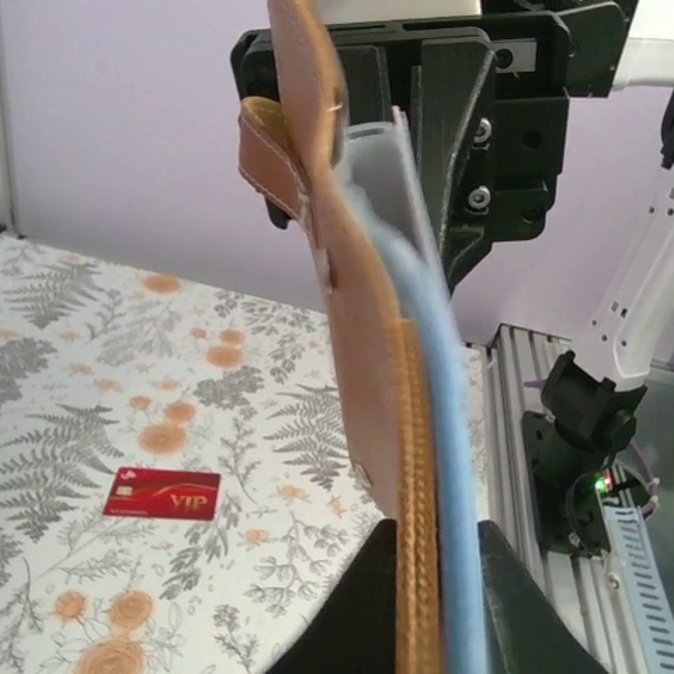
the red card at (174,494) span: 8.4 cm
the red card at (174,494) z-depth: 51.3 cm
